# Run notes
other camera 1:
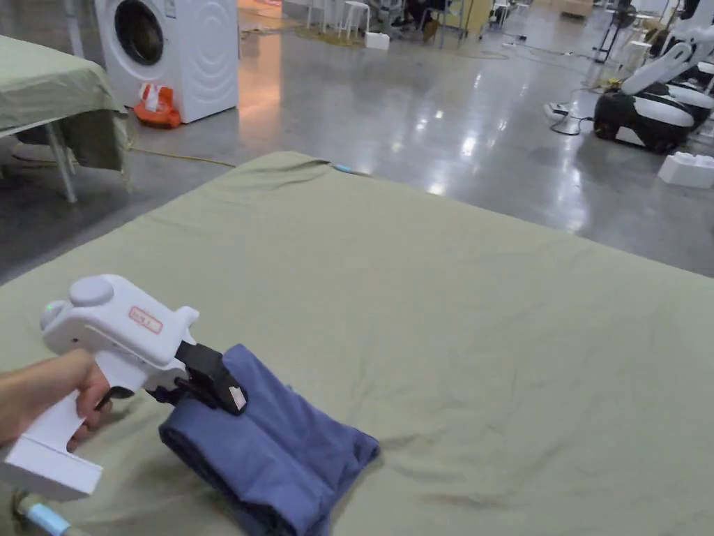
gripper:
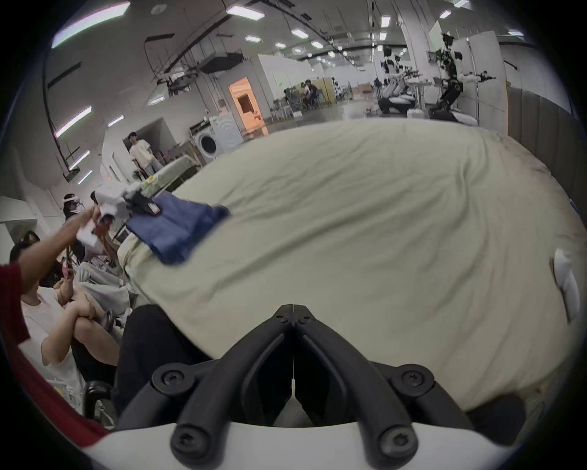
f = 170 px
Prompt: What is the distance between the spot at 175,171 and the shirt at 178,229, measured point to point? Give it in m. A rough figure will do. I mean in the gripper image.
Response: 1.59

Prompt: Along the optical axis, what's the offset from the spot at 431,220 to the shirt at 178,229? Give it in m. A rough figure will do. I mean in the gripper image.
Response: 0.13

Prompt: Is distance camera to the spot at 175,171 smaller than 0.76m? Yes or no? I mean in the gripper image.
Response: No

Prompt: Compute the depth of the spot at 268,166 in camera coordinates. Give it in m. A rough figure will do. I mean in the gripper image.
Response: 0.51

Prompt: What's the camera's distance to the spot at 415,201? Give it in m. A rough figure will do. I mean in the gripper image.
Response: 0.23

